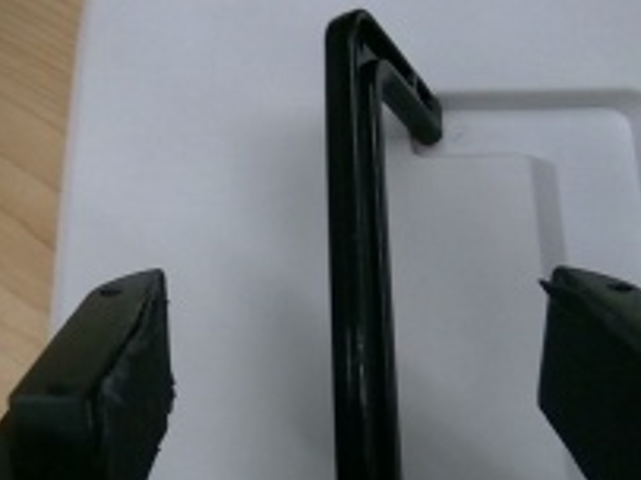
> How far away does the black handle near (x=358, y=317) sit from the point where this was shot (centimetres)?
11.2 centimetres
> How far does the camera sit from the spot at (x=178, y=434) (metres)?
0.144 metres
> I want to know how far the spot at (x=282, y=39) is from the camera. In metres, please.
0.174 metres
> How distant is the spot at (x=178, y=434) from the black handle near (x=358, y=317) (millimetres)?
56 millimetres
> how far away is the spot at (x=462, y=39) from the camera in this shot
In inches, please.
6.8 inches
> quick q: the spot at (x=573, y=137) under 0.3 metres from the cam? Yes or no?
Yes
